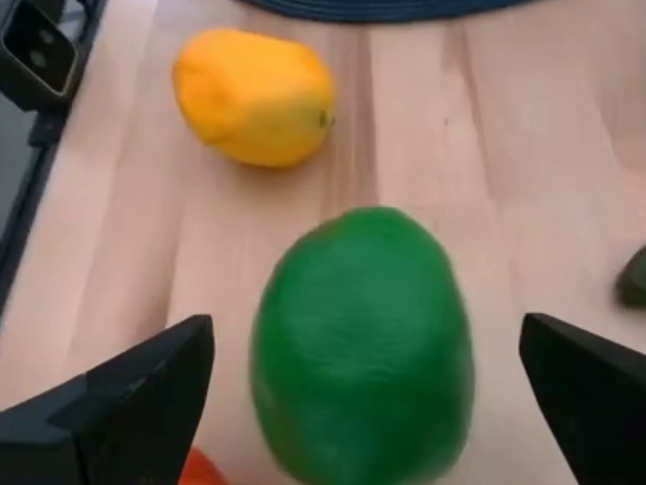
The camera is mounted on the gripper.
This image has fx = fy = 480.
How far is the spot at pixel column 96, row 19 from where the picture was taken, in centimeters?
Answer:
Close to 32.8 cm.
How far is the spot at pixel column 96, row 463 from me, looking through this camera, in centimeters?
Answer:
The spot at pixel column 96, row 463 sits about 6.1 cm away.
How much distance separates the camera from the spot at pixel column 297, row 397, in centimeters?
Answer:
The depth is 11.6 cm.
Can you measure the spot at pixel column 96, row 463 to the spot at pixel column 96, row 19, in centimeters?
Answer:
34.8 cm
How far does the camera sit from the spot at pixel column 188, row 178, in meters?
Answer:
The spot at pixel column 188, row 178 sits about 0.239 m away.
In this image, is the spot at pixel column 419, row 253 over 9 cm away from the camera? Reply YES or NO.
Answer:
YES
